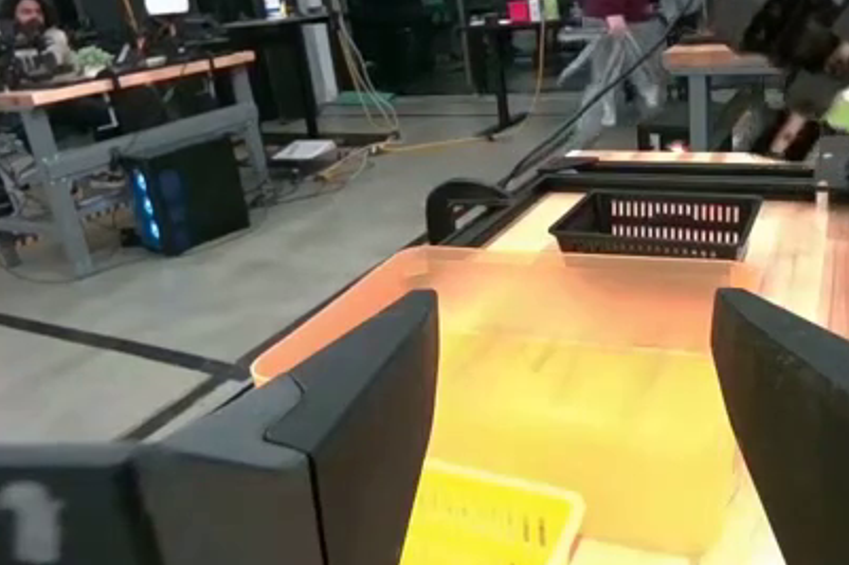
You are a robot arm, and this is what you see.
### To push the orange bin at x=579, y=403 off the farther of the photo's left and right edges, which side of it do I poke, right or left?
right

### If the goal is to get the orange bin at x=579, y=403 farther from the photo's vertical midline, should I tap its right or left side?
left

